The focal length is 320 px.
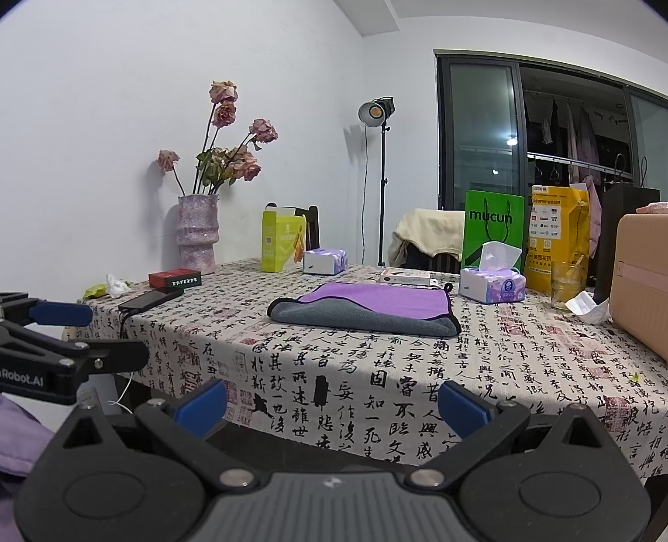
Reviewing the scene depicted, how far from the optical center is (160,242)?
88.3 cm

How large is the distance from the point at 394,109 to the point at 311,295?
6.891 ft

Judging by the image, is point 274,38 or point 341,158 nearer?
point 274,38

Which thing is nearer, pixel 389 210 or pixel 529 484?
pixel 529 484

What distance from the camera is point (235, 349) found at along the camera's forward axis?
1.326 ft

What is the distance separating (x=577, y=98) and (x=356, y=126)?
8.464ft

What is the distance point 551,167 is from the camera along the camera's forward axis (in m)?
2.56

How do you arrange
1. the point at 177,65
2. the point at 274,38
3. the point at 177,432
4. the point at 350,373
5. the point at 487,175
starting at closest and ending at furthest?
the point at 177,432
the point at 350,373
the point at 177,65
the point at 274,38
the point at 487,175

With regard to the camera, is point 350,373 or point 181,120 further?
point 181,120

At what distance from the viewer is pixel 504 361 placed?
0.36 metres

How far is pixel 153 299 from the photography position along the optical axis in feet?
1.91

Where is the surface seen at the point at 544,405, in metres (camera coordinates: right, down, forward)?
(0.217, 0.132, 0.260)

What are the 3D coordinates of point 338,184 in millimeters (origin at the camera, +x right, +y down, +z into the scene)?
(29, -558, 2035)

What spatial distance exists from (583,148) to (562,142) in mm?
255

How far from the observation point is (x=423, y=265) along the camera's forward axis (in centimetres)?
175.2

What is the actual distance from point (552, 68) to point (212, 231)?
272.4 cm

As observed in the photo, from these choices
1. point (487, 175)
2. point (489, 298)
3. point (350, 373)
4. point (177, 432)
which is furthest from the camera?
point (487, 175)

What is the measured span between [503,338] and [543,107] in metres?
3.63

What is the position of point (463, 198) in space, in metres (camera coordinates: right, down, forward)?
(0.966, -0.564, 2.280)

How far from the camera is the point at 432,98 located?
6.965 feet

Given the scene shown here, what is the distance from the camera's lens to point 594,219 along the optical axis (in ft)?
7.01

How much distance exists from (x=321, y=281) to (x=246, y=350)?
0.46 m

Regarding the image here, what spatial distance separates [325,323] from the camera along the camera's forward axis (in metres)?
0.48
